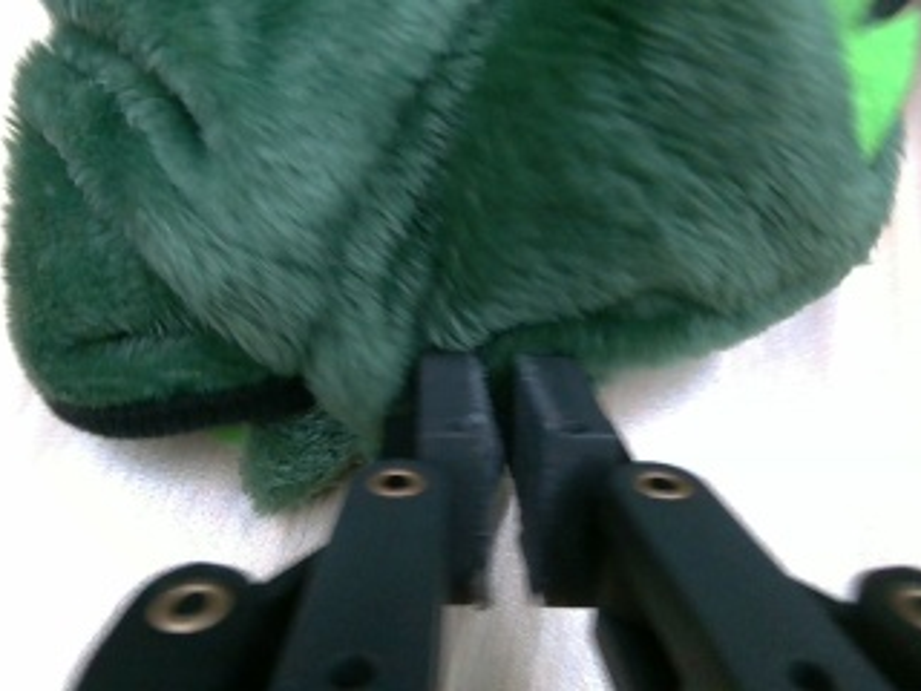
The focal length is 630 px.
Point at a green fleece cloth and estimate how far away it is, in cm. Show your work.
Position in the image: (343, 185)
Edges: (7, 254), (864, 254)
Size in the image = 864 − 7 = 857 px
Real size ≈ 12.6 cm
Depth = focal length × real size ÷ size in the image = 630 × 12.6 ÷ 857 = 9.3 cm
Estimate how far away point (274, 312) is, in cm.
8.8
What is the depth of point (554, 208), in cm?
8.7
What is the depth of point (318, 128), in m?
0.086
